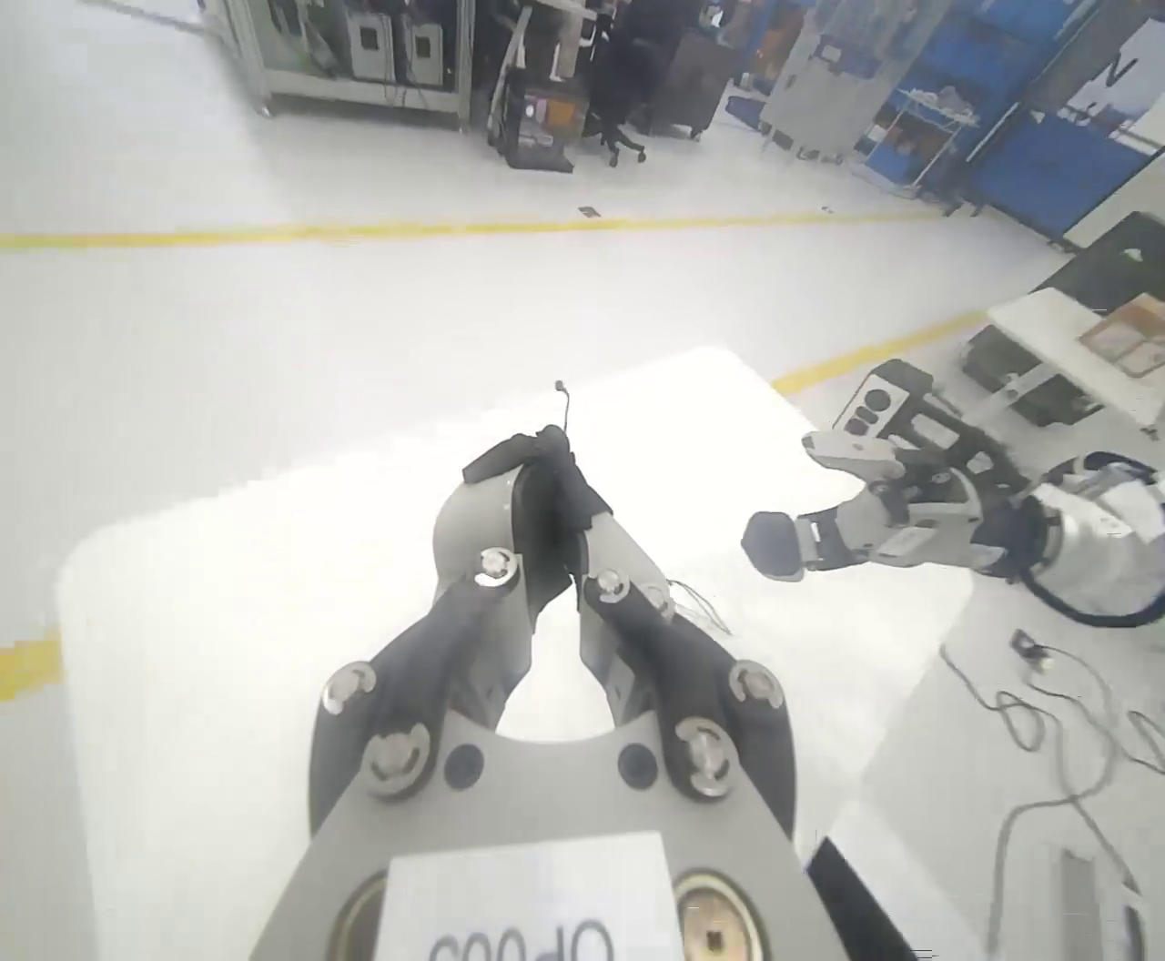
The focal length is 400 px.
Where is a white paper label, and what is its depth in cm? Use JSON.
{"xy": [588, 899], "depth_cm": 4.6}
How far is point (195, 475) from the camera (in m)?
1.073
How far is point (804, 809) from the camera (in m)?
0.400
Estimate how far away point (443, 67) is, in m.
2.397
